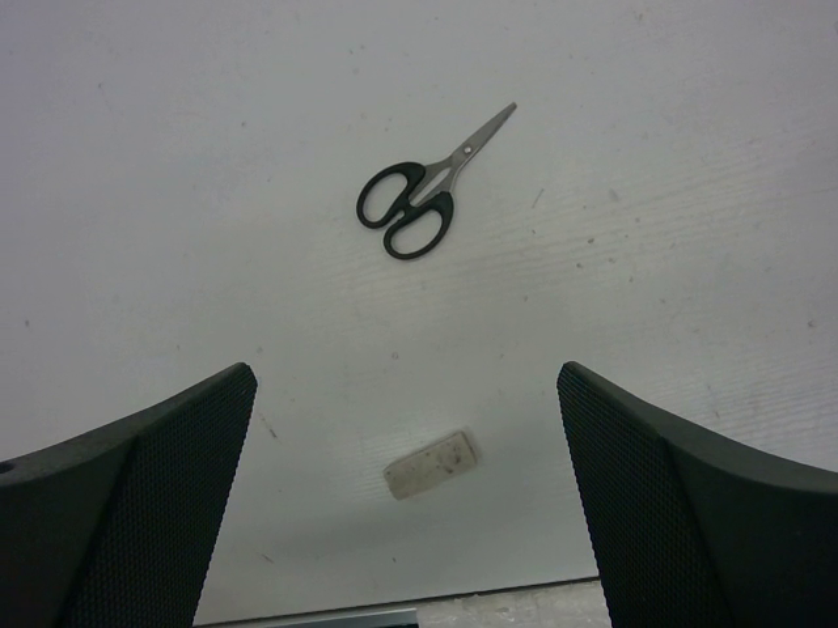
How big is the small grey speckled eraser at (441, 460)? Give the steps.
Real size ≈ 5.6 cm
Opposite edges: (388, 486), (472, 446)
Size in pixels = √((472 - 388)² + (486 - 446)²) = 93 px
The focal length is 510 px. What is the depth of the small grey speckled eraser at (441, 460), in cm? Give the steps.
Depth = focal length · real size / size in pixels = 510 · 5.6 / 93 = 30.7 cm
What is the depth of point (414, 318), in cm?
31.5
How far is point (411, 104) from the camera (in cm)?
32.1
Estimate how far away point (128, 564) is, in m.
0.086
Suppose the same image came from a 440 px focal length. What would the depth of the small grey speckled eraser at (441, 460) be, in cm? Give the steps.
Depth = focal length · real size / size in pixels = 440 · 5.6 / 93 = 26.5 cm
